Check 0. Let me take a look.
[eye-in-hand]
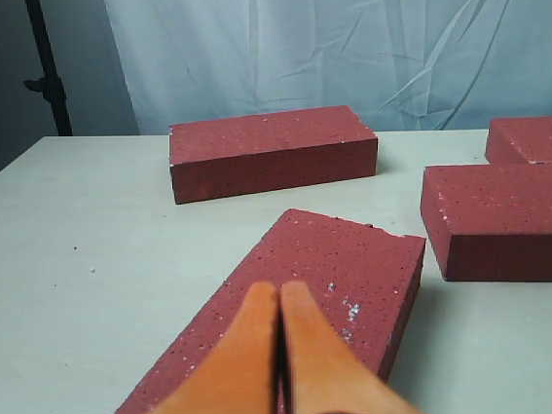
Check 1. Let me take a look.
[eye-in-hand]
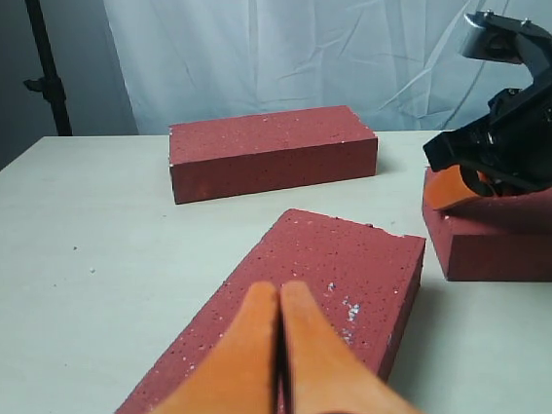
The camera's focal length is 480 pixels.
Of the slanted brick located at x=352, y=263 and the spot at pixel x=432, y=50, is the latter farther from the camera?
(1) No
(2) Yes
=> (2) Yes
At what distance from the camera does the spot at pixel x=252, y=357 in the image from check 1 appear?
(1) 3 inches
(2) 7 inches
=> (1) 3 inches
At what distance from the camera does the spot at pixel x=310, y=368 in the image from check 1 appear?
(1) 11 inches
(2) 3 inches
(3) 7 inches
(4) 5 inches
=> (2) 3 inches
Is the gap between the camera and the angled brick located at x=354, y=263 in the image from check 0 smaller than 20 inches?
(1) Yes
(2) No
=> (1) Yes
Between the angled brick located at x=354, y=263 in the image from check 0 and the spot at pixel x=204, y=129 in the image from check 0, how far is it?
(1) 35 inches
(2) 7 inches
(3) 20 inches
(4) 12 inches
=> (4) 12 inches
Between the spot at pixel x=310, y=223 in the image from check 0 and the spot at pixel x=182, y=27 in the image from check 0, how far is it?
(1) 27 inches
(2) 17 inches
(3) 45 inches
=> (2) 17 inches
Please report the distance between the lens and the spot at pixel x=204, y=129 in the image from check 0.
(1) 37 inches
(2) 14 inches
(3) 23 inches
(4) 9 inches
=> (3) 23 inches
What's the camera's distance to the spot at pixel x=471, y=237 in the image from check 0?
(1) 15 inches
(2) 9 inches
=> (1) 15 inches
